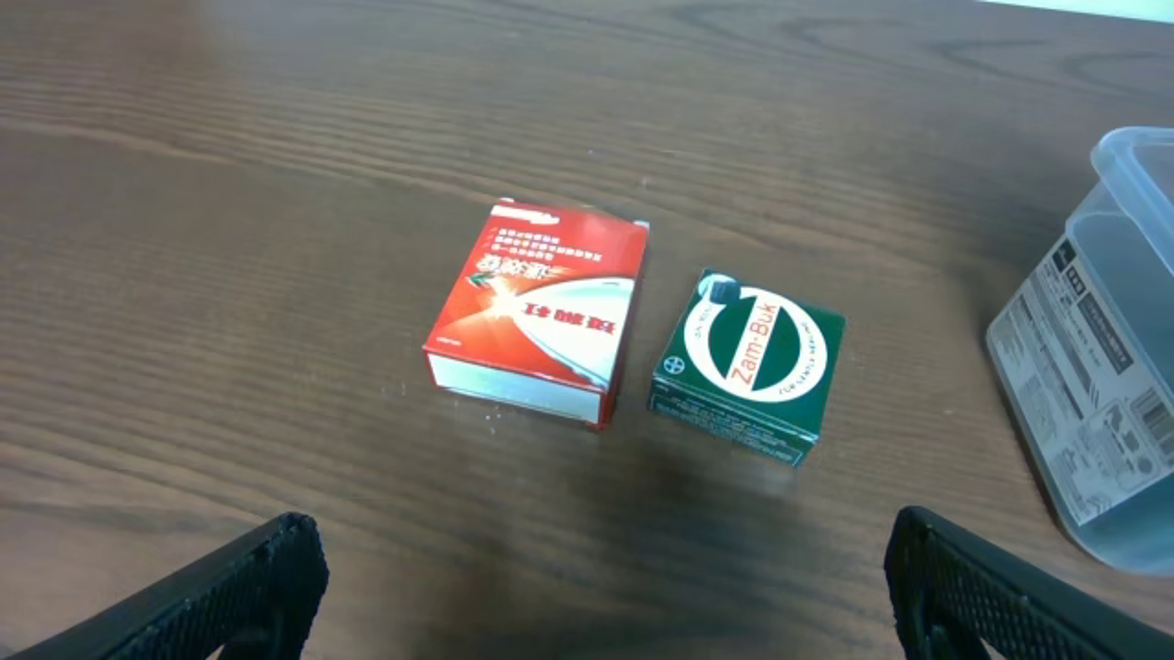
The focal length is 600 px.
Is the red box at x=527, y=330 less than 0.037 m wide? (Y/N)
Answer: N
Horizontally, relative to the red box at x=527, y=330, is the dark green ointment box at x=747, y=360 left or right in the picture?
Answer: right
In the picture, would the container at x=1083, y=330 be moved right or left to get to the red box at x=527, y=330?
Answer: left
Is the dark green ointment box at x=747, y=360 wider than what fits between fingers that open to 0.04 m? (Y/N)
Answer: Y
